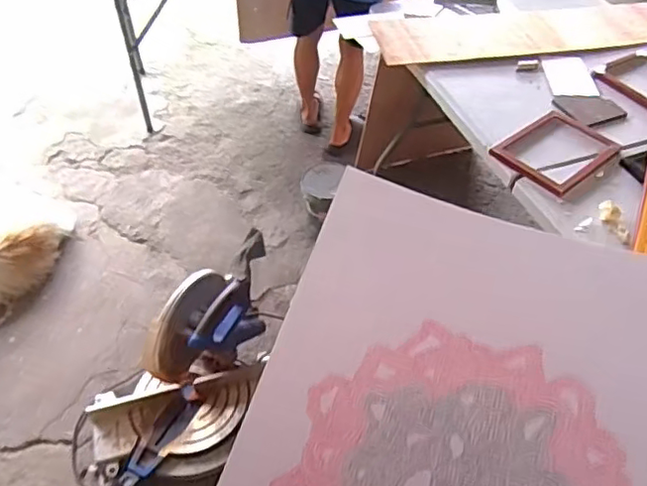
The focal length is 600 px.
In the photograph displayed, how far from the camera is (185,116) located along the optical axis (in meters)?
2.523

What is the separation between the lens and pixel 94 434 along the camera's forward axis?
1.509 meters

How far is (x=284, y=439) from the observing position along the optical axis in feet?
1.627

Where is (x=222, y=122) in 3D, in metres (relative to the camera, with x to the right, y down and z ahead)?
(-0.415, -0.496, 2.489)

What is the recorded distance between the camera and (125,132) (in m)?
2.429

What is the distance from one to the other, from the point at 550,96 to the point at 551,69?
126 millimetres

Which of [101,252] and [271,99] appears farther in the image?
[271,99]

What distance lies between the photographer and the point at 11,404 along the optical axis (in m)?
1.619

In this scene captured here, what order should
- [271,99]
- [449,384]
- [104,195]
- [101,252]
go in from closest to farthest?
[449,384] < [101,252] < [104,195] < [271,99]

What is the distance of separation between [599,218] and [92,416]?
128.1 centimetres

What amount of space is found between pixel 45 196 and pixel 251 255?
3.168ft

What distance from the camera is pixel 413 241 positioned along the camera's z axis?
1.763 feet

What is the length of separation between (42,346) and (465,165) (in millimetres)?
1573

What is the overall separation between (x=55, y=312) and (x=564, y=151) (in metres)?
1.466

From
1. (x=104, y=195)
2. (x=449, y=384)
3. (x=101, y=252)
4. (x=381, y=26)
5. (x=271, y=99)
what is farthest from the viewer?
(x=271, y=99)

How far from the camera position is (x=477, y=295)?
52.8 centimetres

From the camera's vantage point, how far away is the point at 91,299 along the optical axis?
5.964 feet

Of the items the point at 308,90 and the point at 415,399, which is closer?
the point at 415,399

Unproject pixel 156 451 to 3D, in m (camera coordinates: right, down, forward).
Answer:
(-0.397, 0.497, 1.447)

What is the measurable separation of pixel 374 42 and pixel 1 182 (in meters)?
1.459

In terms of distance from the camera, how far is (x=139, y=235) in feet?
6.679

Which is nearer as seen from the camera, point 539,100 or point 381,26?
point 539,100

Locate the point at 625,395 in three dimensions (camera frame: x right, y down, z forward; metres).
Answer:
(0.243, 0.123, 0.468)
